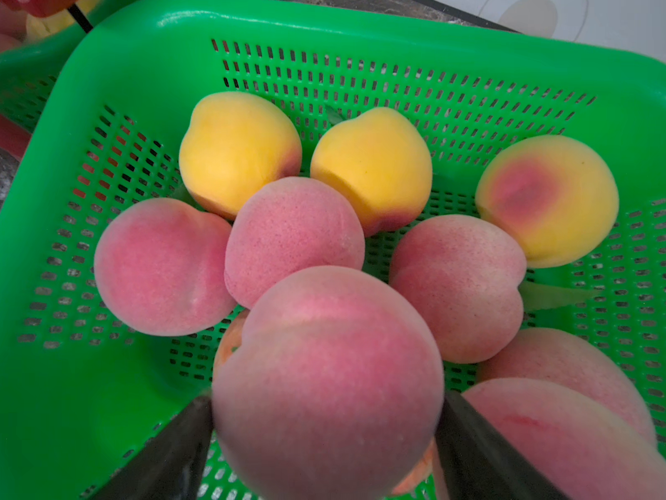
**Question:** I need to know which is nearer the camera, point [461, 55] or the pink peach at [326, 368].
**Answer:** Looks like the pink peach at [326, 368].

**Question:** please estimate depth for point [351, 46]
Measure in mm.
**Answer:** Roughly 166 mm from the viewpoint.

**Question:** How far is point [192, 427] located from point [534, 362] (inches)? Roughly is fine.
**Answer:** Around 7 in.

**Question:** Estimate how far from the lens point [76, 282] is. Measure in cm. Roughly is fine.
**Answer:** 16 cm from the camera.

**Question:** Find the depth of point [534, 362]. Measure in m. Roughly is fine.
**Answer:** About 0.16 m from the camera.

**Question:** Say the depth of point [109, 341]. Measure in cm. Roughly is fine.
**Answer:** Roughly 18 cm.

